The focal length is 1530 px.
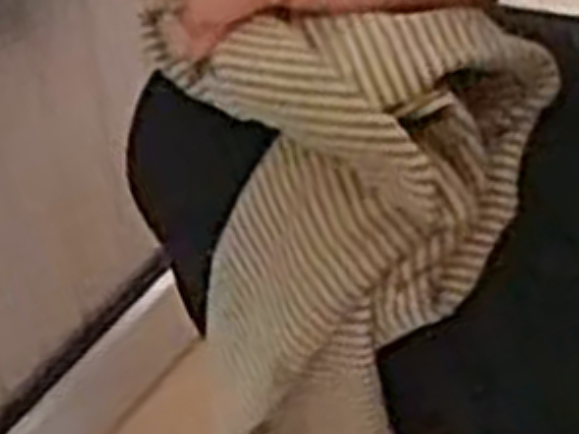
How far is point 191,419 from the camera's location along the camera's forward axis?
840 mm

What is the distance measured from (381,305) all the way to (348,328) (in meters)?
0.015

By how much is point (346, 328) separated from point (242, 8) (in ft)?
0.359

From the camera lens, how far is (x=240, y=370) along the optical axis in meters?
0.525

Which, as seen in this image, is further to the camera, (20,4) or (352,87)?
(20,4)

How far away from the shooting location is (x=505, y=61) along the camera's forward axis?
0.485m

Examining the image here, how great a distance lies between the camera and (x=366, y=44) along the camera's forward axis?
1.549ft

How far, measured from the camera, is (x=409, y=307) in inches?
19.60

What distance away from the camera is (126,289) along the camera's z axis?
772 mm

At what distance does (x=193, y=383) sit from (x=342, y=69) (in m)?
0.408

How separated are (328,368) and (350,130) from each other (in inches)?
3.51

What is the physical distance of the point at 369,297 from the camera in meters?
0.496

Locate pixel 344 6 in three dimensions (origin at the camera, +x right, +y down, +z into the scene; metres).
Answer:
(0.017, -0.066, 0.488)

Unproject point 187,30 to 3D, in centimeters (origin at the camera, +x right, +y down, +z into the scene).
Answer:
(-3.3, -6.1, 50.0)

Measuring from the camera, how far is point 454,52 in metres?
0.469

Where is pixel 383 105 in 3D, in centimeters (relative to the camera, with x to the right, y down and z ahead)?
(2.9, -3.4, 46.6)

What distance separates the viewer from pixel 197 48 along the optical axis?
50.0 cm

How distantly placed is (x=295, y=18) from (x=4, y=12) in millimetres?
140
